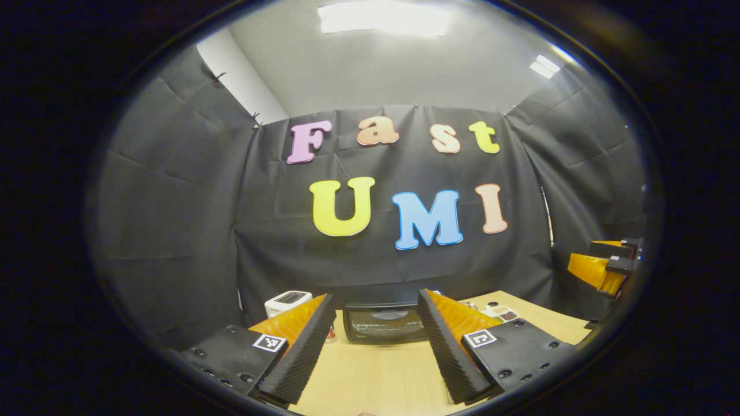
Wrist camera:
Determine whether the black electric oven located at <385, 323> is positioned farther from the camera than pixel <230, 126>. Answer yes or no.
No.
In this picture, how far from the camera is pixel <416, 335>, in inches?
Maybe 20.0 in.
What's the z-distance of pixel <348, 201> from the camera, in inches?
About 38.8 in.
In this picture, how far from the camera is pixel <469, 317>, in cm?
Somewhere near 8.6 cm.
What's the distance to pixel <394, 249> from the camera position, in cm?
Around 92.2 cm.
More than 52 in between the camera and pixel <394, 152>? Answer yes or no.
No.
